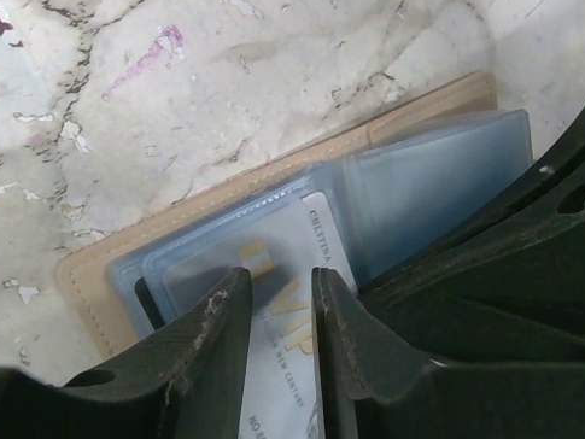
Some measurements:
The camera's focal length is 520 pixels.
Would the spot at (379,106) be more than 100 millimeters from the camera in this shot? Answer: Yes.
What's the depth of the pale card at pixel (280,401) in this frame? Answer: ~17.2 centimeters.
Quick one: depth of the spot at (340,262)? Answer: ~16.8 centimeters.
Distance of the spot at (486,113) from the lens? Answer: ~18.3 centimeters.
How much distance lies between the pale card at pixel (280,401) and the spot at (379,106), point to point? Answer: ~10.3 centimeters.
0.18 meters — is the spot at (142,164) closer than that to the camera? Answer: Yes.
